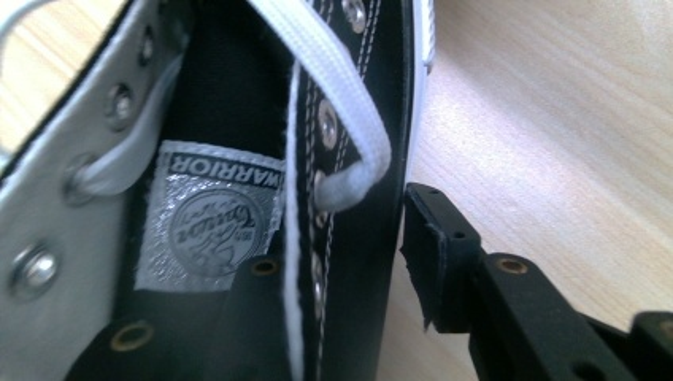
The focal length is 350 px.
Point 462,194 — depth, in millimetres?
I'd say 128 millimetres.
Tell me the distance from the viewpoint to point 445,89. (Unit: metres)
Roughly 0.127 metres.
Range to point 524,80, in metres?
Maybe 0.125 metres.
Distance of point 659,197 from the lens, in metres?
It's roughly 0.123 metres from the lens.
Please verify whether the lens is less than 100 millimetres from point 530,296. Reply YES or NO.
YES.
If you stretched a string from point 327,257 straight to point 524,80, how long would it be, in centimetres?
About 10.8 centimetres.
